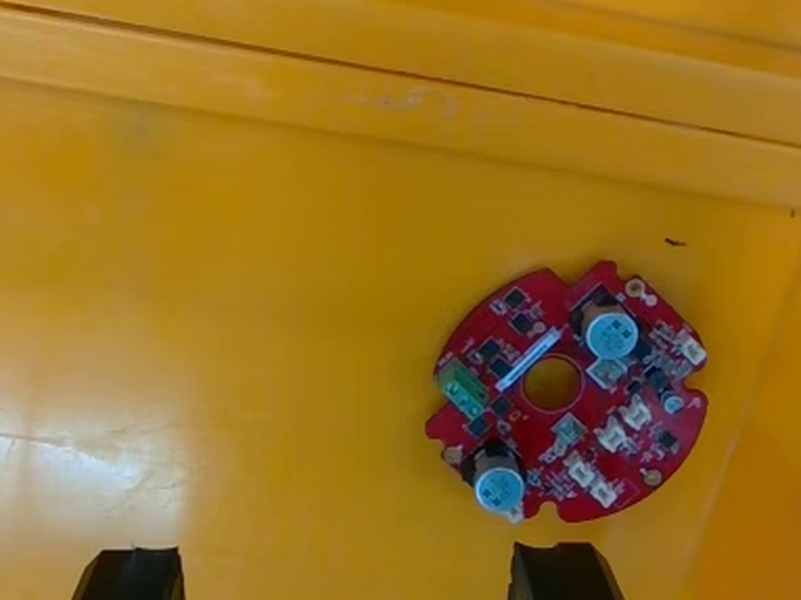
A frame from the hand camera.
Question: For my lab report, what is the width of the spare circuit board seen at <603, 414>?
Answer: 3 inches.

